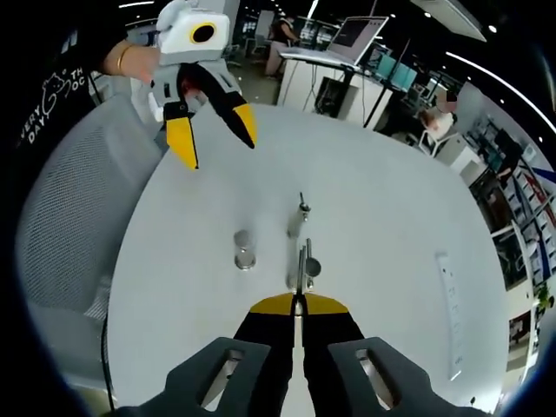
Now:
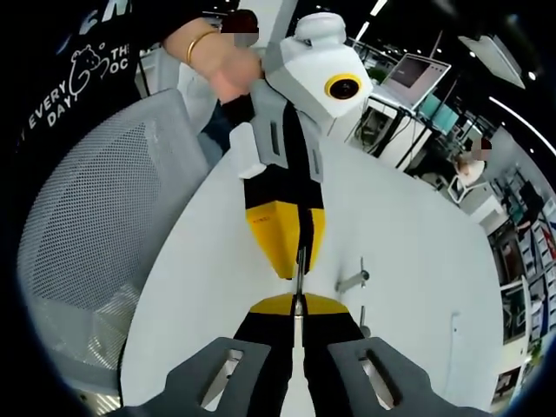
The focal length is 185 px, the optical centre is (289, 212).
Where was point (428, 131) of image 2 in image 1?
[388, 91]
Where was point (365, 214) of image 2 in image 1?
[314, 164]
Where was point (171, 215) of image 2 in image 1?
[134, 202]
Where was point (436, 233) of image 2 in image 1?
[401, 175]
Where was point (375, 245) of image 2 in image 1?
[328, 190]
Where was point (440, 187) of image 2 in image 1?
[411, 144]
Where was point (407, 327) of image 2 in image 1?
[382, 268]
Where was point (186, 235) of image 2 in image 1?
[146, 213]
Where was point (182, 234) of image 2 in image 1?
[142, 213]
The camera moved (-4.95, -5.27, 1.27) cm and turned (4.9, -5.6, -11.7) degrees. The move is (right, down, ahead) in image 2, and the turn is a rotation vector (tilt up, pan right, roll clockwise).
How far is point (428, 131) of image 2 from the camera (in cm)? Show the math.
Match in image 1: (388, 91)
Lens distortion: too large to triangulate
Estimated depth: about 142.2 cm
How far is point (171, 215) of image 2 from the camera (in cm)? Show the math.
Match in image 1: (134, 202)
Lens distortion: too large to triangulate
Estimated depth: about 24.5 cm
